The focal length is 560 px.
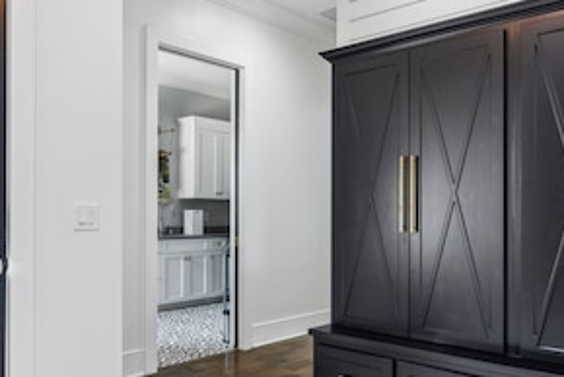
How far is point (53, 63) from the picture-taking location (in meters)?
2.44

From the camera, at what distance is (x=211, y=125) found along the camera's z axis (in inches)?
290

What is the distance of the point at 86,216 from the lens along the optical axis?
2524 mm

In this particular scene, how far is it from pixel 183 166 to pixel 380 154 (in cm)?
459

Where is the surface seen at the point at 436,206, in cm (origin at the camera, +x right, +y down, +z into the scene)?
(77, 10, 286)

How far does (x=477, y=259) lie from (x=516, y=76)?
859 mm

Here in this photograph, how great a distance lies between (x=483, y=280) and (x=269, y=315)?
2.57 m

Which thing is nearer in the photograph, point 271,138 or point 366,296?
point 366,296

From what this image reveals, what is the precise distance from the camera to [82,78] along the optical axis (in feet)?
8.37

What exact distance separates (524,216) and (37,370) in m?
2.25

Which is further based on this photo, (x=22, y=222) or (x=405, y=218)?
(x=405, y=218)

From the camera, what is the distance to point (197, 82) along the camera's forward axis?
6.96m

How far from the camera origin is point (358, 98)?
320 centimetres

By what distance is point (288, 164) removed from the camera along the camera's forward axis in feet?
16.9

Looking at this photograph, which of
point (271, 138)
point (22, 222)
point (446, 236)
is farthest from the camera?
point (271, 138)

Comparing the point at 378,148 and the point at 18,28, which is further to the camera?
the point at 378,148

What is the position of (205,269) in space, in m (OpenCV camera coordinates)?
(-0.97, 1.01, 6.84)

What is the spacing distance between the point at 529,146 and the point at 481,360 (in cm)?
99

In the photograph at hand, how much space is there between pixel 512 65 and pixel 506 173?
19.7 inches

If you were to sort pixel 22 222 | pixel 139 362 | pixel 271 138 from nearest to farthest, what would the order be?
pixel 22 222 < pixel 139 362 < pixel 271 138

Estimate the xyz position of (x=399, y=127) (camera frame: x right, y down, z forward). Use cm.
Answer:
(61, -32, 302)

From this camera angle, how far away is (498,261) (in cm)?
264

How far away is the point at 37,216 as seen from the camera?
7.69 feet
